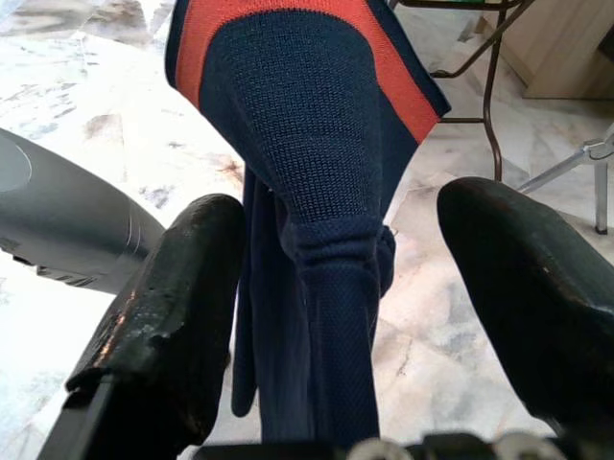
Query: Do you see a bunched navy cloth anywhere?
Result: yes
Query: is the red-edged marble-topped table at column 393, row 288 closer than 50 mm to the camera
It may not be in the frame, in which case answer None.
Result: None
